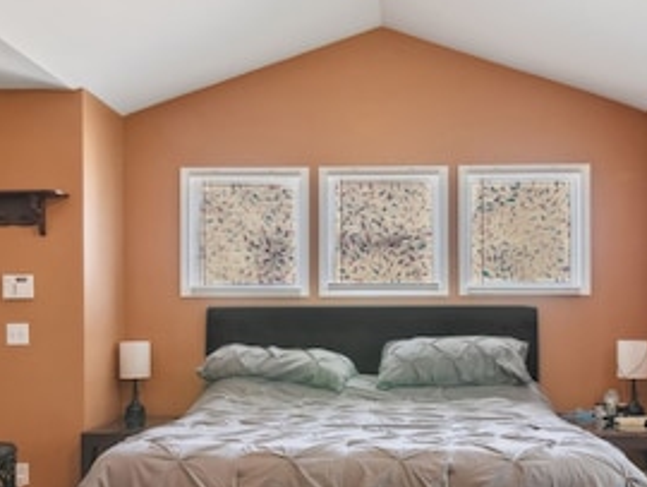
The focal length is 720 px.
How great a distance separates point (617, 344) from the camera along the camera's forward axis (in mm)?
4150

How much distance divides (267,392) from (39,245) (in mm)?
1467

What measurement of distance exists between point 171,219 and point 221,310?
0.66 metres

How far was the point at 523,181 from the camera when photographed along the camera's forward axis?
4.42 metres

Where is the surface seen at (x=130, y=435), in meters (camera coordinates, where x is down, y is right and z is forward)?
(1.02, -1.00, 3.74)

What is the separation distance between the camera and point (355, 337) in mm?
4337

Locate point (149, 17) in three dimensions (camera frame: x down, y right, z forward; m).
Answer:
(-1.04, -0.81, 3.69)

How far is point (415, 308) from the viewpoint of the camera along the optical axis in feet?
14.3

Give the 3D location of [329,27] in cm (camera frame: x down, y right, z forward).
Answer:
(-123, 5, 445)

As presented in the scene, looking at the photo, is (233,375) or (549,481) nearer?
(549,481)

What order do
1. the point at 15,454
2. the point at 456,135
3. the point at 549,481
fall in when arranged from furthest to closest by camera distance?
1. the point at 456,135
2. the point at 15,454
3. the point at 549,481

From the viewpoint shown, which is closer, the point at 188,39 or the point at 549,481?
the point at 549,481

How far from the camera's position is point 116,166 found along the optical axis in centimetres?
461

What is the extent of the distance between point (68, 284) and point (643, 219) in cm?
337

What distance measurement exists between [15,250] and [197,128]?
132 cm

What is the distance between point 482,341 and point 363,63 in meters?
1.90

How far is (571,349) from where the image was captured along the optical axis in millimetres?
4251

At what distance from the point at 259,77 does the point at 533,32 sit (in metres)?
1.70

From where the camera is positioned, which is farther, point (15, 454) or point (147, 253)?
point (147, 253)

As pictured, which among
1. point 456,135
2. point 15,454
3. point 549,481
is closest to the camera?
point 549,481

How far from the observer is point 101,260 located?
14.0 ft

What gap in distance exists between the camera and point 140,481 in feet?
7.95

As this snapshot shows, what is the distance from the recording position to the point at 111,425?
405cm
